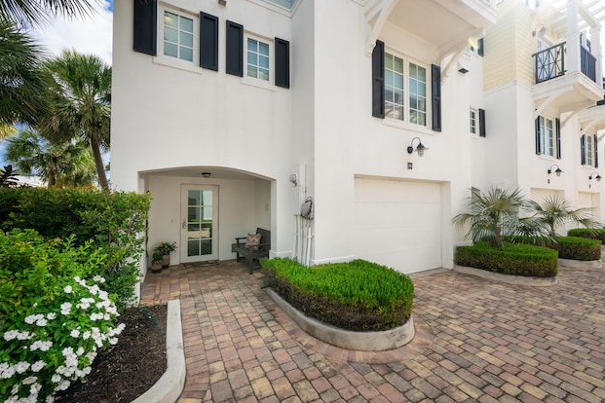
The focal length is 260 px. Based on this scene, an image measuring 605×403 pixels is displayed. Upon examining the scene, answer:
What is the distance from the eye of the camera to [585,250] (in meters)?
7.37

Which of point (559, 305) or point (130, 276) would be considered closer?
point (130, 276)

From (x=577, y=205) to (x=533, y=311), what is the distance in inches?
432

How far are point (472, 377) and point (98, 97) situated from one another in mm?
9520

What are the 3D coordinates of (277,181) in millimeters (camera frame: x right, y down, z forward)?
(-563, -440, 5704)

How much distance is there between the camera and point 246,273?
6.15m

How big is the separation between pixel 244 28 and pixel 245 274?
212 inches

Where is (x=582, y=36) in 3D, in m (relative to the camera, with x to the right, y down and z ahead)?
(9.43, -5.57, 8.70)

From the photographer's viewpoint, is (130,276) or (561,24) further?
(561,24)

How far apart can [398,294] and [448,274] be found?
4.15m

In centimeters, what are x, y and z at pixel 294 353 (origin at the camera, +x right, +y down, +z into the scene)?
(-9, 177, 301)

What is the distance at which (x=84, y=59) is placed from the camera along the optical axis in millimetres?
6632

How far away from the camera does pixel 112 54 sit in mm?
4395

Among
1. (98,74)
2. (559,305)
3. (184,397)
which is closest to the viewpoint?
(184,397)

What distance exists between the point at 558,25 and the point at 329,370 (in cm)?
1423

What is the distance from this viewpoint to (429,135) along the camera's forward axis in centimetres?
649

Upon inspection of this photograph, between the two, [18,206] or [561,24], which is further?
[561,24]

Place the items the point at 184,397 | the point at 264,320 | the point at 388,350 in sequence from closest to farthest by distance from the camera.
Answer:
1. the point at 184,397
2. the point at 388,350
3. the point at 264,320

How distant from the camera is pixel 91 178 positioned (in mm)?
11148

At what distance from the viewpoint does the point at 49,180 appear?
396 inches

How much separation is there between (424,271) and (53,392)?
702 cm

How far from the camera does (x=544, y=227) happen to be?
21.8 feet

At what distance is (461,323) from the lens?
151 inches
